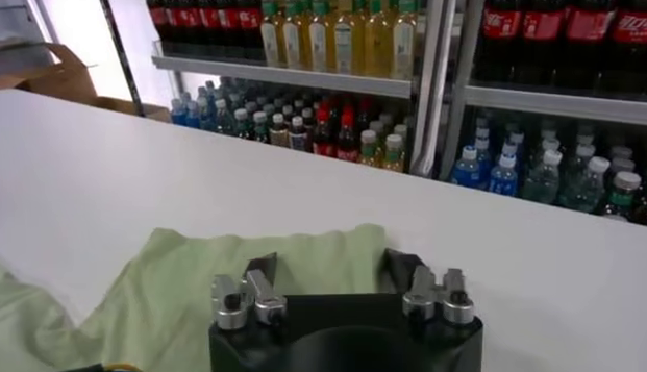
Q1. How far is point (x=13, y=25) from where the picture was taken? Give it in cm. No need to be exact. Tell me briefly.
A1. From the lens, point (x=13, y=25) is about 233 cm away.

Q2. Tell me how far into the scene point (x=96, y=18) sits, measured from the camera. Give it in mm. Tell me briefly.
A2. The camera sees point (x=96, y=18) at a depth of 2148 mm.

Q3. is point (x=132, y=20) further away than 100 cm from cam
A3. yes

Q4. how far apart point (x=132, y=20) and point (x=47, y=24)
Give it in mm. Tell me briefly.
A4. In the real scene, point (x=132, y=20) and point (x=47, y=24) are separated by 887 mm, point to point.

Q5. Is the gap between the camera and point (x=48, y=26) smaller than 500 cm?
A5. yes

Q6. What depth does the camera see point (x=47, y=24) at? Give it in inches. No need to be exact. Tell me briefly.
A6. From the viewpoint of this photo, point (x=47, y=24) is 92 in away.

